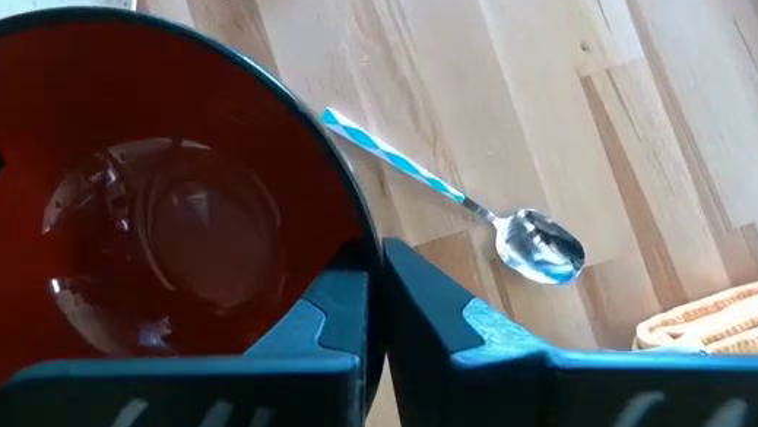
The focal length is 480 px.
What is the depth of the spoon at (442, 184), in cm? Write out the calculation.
Real size: about 17.8 cm
Edges: (328, 108), (577, 274)
Apparent size = sqrt((577 - 328)^2 + (274 - 108)^2) = 299 px
Depth = focal length * real size / apparent size = 480 * 17.8 / 299 = 28.6 cm
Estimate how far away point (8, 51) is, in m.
0.100
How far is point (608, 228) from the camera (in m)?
0.291
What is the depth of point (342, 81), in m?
0.305
